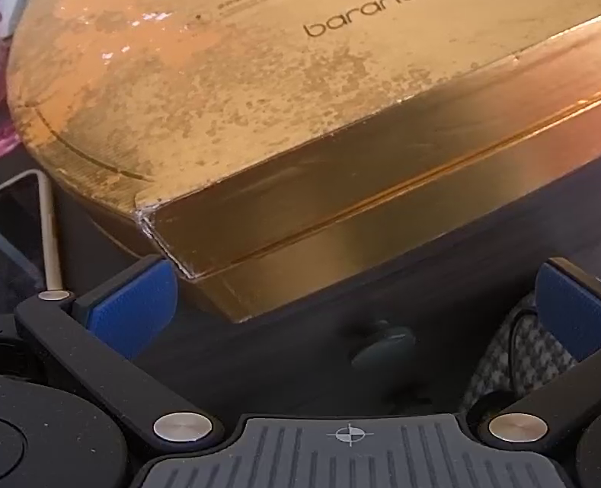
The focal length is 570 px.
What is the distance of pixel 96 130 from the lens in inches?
8.77

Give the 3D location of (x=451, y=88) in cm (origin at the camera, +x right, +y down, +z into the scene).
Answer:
(5.3, -5.4, 19.1)

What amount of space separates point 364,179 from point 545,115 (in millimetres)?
85

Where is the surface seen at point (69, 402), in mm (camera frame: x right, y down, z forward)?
(-31, 22, 70)

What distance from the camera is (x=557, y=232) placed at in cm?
34.1

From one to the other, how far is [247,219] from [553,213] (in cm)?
20.0

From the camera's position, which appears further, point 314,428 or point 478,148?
point 478,148

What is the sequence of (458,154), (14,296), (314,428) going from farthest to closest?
(14,296) > (458,154) > (314,428)

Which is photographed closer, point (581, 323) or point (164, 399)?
point (164, 399)

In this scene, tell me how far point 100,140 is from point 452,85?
14.0 centimetres

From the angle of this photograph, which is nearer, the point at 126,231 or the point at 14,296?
the point at 126,231

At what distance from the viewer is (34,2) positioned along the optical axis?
0.980ft

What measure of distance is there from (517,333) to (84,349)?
0.354 meters

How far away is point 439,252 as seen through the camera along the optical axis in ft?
1.021

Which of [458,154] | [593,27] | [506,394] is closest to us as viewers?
[593,27]

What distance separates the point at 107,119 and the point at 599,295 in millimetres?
195

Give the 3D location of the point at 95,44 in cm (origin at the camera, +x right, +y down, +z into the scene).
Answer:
(-10.3, -9.4, 25.5)

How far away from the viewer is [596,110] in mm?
227

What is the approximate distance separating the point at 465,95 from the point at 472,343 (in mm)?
269

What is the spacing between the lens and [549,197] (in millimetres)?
302

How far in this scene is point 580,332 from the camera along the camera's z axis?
11.3cm

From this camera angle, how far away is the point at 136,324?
0.124 meters

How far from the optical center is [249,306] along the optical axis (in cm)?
26.0
